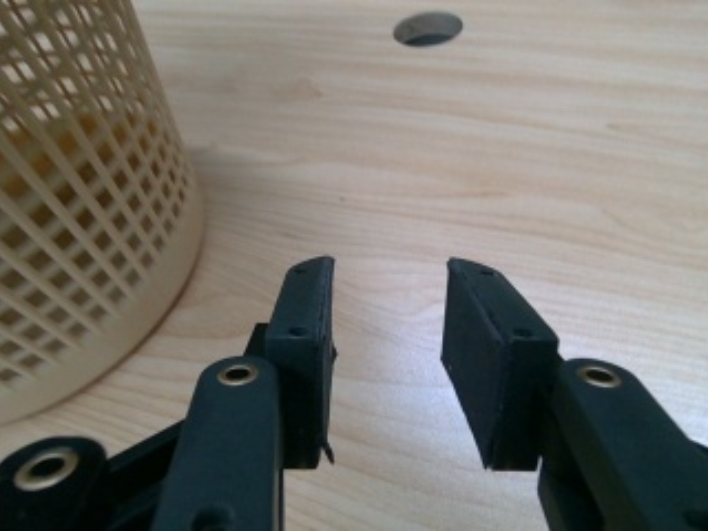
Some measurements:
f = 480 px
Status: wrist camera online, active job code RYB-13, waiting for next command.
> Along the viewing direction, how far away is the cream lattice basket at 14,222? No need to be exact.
147 mm
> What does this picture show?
Two black gripper fingers reach over a light wood-grain table with a round hole in it, beside a cream lattice basket on the left.
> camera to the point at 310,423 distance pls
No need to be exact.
76 mm
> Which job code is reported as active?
The active job code is RYB-13.
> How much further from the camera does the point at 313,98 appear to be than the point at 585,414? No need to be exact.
253 mm
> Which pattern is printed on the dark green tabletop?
The tabletop isn't dark green; it is pale with a wood-grain pattern.
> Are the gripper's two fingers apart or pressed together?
The two fingers are apart, with a clear gap between them.
